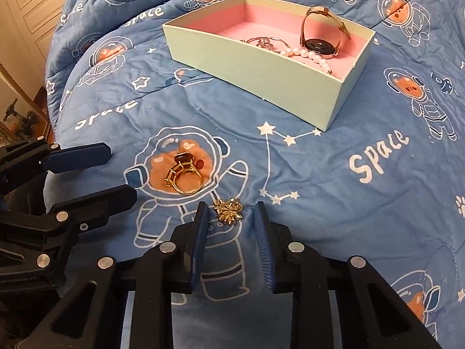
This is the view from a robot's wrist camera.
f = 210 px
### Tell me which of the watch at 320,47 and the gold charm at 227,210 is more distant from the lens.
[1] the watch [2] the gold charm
[1] the watch

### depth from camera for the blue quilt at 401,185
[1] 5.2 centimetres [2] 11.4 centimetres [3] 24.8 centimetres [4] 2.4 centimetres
[2] 11.4 centimetres

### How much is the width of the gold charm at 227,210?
1.5 centimetres

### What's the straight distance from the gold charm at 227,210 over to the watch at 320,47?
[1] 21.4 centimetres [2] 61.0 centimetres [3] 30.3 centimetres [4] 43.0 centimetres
[1] 21.4 centimetres

